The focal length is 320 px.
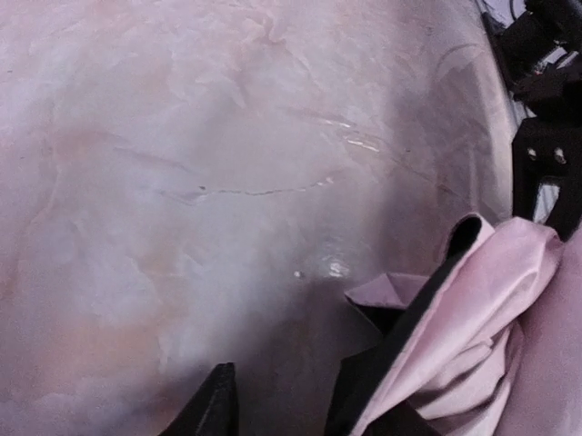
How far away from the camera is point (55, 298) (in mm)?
85

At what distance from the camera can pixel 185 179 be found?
0.116m

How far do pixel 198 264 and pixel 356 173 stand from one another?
0.271 feet

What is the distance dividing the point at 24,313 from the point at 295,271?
10.1 cm

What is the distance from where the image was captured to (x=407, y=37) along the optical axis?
227mm

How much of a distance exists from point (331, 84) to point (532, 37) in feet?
1.036

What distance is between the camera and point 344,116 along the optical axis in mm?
159

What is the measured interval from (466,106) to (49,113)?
0.886 feet

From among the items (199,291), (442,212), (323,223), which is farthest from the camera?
(442,212)

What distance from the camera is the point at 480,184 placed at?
18.6 cm

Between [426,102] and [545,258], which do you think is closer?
[545,258]

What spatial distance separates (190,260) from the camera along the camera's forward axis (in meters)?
0.107

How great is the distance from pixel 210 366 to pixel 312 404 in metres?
0.040

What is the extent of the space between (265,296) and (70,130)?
4.04 inches

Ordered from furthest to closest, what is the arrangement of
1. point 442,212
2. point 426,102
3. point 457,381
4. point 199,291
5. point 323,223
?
1. point 426,102
2. point 442,212
3. point 323,223
4. point 199,291
5. point 457,381

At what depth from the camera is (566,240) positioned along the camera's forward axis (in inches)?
3.86

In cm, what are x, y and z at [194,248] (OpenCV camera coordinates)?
(-3.4, 1.1, 10.9)

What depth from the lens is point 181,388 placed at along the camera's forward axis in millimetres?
91

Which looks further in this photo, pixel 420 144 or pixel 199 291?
pixel 420 144

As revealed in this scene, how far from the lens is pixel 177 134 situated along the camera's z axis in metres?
0.122

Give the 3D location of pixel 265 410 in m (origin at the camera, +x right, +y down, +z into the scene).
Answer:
(-0.009, 0.066, 0.097)

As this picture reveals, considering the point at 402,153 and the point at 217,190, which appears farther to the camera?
the point at 402,153

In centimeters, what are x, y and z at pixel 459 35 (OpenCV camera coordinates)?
(18.8, -20.5, 28.6)
